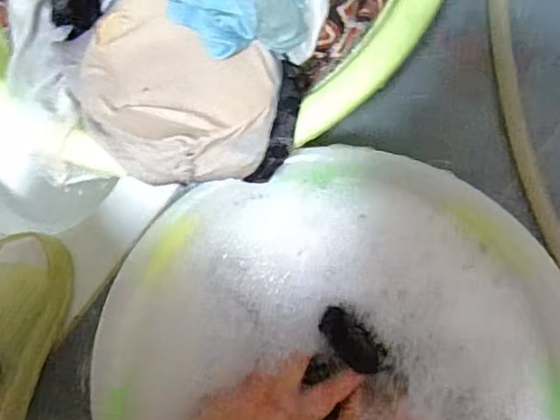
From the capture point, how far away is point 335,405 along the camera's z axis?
457 mm

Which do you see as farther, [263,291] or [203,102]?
[263,291]

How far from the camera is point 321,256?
411 mm

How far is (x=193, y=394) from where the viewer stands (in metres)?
0.417

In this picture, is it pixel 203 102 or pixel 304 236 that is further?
pixel 304 236

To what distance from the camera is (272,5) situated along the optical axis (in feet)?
1.118

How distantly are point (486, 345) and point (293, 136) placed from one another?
0.219 meters

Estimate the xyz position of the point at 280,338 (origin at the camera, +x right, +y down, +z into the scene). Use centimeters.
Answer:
(0.0, 9.5, 42.3)

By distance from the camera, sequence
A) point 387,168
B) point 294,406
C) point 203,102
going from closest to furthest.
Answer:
1. point 203,102
2. point 387,168
3. point 294,406

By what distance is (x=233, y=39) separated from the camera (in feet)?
1.151

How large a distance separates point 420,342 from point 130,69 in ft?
0.946

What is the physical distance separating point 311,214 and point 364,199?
41 millimetres

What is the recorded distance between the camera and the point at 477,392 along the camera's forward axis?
432 millimetres

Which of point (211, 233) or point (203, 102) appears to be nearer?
point (203, 102)

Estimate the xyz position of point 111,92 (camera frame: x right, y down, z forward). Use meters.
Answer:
(-0.116, -0.081, 0.363)

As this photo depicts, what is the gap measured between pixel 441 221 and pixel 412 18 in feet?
0.501

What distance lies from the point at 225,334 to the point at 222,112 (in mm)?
173

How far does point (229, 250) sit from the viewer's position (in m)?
0.413

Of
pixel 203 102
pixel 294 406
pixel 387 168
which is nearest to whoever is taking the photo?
pixel 203 102

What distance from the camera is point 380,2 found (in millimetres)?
378

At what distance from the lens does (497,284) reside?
0.415 m

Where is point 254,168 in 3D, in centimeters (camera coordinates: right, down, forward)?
(-1.7, -2.8, 35.6)

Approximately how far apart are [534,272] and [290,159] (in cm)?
19.3
